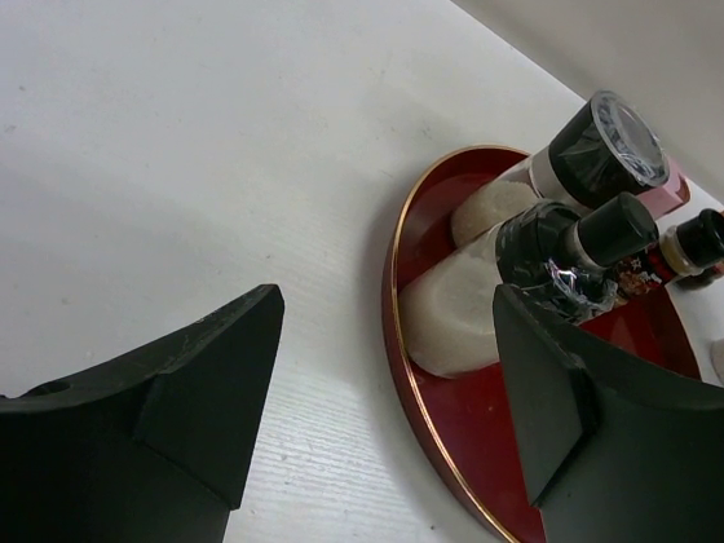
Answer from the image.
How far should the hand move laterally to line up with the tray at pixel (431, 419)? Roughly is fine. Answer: Right 2 cm.
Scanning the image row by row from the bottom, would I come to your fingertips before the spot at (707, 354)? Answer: No.
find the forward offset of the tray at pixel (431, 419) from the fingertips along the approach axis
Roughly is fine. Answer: 2 cm.
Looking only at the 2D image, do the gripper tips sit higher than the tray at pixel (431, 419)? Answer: Yes.
